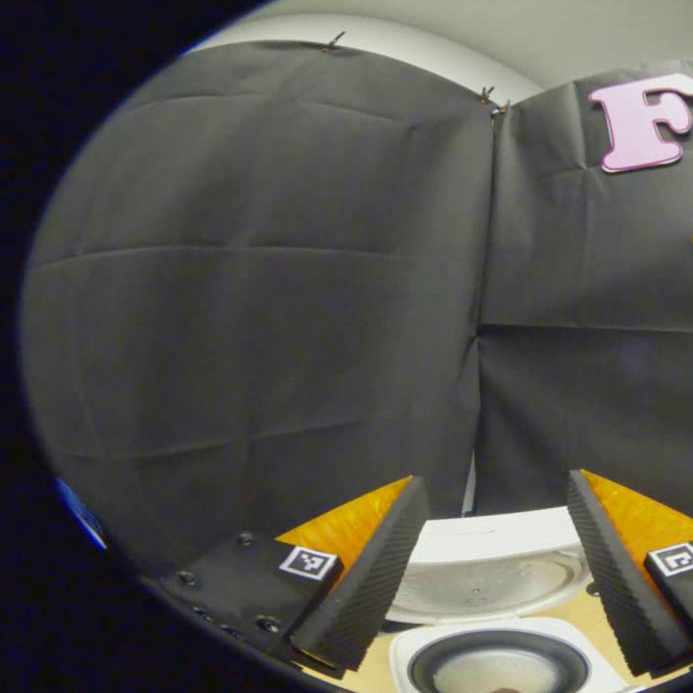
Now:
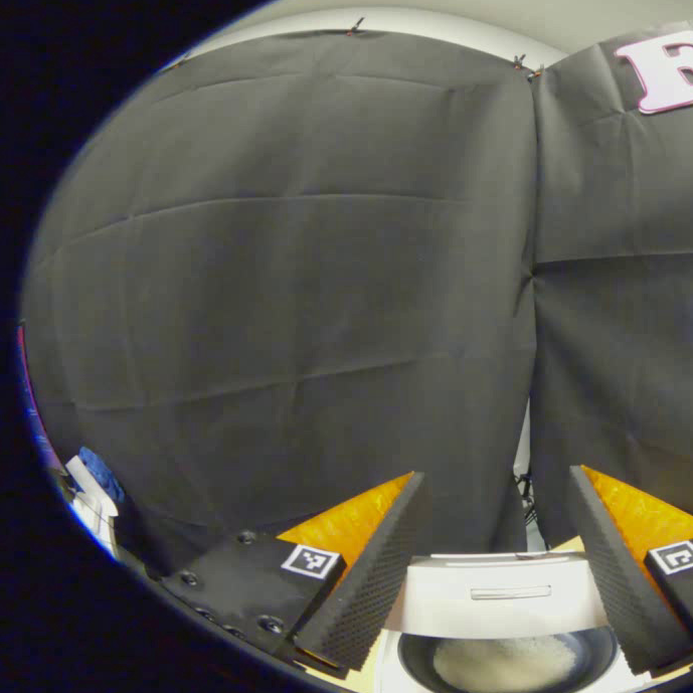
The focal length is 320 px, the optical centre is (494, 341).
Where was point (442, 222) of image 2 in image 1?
[397, 274]
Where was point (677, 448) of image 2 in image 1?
hidden
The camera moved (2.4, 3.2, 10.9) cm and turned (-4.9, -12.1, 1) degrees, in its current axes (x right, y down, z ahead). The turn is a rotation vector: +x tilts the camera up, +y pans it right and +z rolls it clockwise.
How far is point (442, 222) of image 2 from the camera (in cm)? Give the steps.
In image 1: (397, 274)
Lens distortion: too large to triangulate
Depth ~ 53.6 cm
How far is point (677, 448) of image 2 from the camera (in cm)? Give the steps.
In image 1: hidden, so can't triangulate
Depth ~ 46.9 cm
